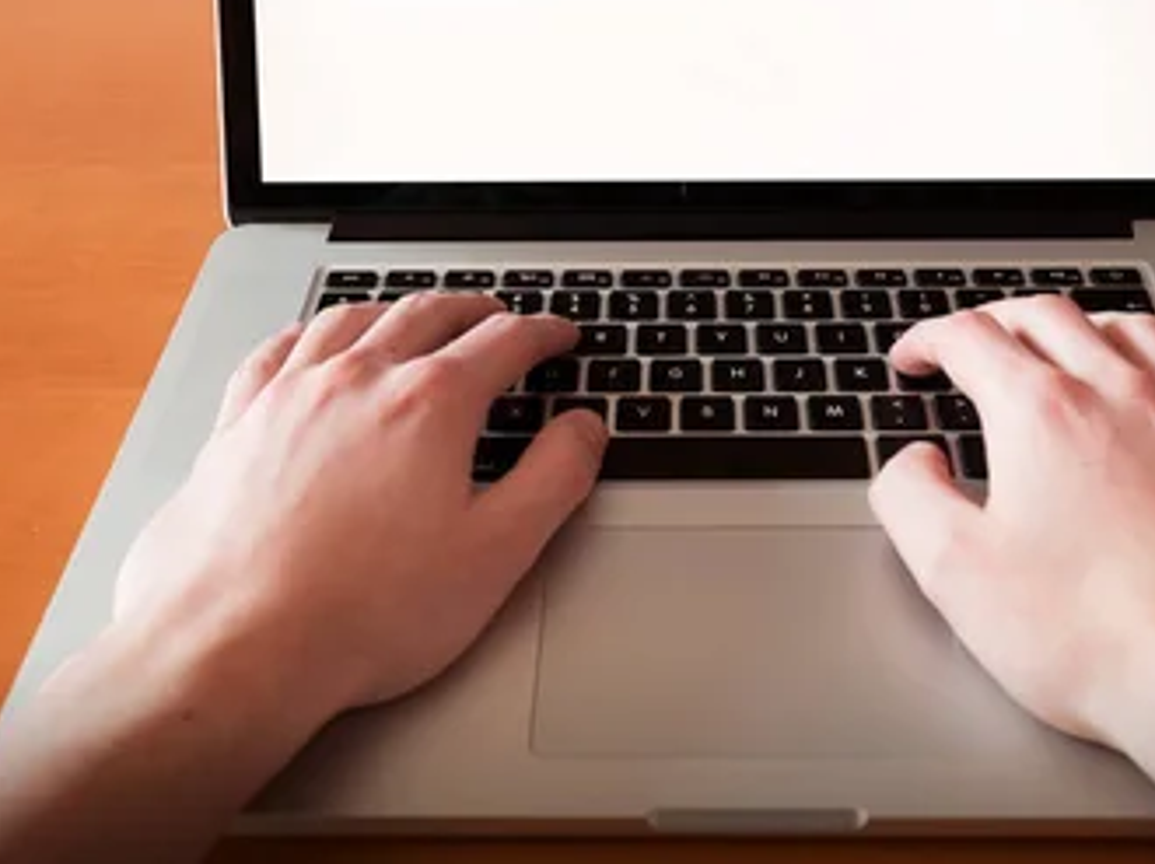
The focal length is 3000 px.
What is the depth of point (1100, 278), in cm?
98.9
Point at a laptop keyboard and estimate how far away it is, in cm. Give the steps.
Pixel: (740, 362)
Edges: (320, 306), (1153, 306)
Size in the image = 1153 - 320 = 833 px
Real size ≈ 26.0 cm
Distance from the camera = focal length × real size / size in the image = 3000 × 26.0 / 833 = 93.6 cm
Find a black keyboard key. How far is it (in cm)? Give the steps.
Pixel: (736, 459)
Edges: (607, 459), (866, 456)
Size in the image = √((866 - 607)² + (459 - 456)²) = 259 px
Real size ≈ 7.8 cm
Distance from the camera = focal length × real size / size in the image = 3000 × 7.8 / 259 = 90.3 cm
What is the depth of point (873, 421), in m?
0.915
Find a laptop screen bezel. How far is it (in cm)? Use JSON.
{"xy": [733, 201], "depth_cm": 101.6}
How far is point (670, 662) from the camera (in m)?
0.831
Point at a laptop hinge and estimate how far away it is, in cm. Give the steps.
Pixel: (708, 225)
Edges: (330, 232), (1135, 232)
Size in the image = 1135 - 330 = 805 px
Real size ≈ 27.2 cm
Distance from the camera = focal length × real size / size in the image = 3000 × 27.2 / 805 = 101.4 cm
